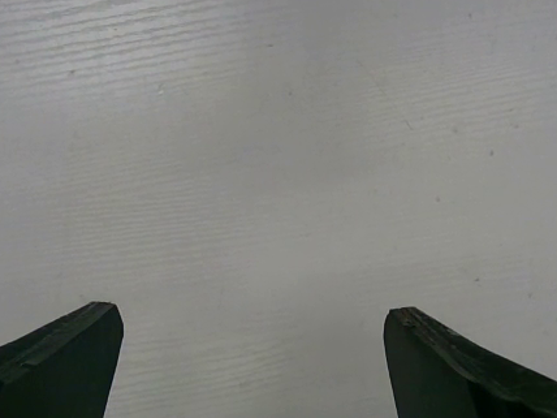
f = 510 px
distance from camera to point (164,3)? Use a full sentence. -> Point (164,3) sits 10.5 in from the camera.
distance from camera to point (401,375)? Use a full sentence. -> Point (401,375) sits 5.3 in from the camera.
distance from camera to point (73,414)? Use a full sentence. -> Point (73,414) sits 4.3 in from the camera.
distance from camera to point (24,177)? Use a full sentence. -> Point (24,177) sits 10.5 in from the camera.
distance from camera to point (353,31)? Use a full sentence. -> Point (353,31) sits 11.0 in from the camera.
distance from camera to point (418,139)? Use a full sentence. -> Point (418,139) sits 11.3 in from the camera.
